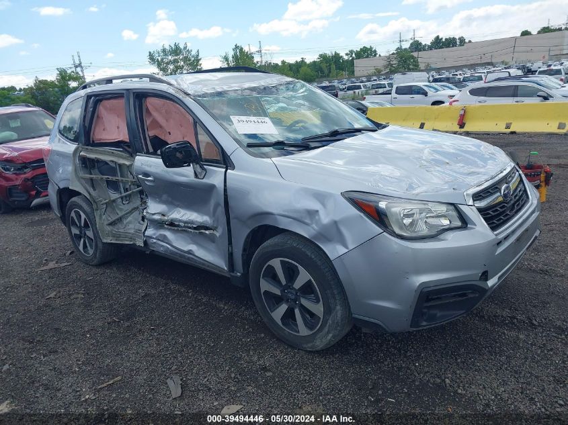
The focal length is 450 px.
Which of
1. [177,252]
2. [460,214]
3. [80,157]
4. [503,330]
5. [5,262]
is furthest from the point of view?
[5,262]

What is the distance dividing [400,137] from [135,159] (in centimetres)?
231

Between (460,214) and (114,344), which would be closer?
(460,214)

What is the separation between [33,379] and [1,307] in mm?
1515

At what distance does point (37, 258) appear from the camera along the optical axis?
18.2 ft

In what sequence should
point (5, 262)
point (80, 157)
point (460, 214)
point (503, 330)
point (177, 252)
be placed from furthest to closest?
point (5, 262), point (80, 157), point (177, 252), point (503, 330), point (460, 214)

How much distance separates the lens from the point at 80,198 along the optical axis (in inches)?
189

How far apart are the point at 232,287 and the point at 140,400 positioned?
61.0 inches

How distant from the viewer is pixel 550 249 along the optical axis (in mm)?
4430

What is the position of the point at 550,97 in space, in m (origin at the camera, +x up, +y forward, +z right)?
(3.52, 13.85, 8.16)

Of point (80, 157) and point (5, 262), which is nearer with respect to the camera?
point (80, 157)

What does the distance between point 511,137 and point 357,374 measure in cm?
1075

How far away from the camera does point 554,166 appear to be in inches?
312

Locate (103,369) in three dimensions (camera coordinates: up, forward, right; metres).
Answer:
(-1.09, 3.13, -1.24)

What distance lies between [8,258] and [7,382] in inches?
120

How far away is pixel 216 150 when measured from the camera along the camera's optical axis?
3350mm

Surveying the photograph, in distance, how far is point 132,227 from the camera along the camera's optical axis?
442 centimetres

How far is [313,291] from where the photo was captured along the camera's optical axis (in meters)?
2.86

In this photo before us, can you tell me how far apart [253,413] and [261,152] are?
1.70m

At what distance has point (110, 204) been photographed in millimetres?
4641

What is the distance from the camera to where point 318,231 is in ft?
8.86

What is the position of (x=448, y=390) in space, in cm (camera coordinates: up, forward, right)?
(-104, 264, 95)

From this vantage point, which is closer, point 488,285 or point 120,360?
point 488,285
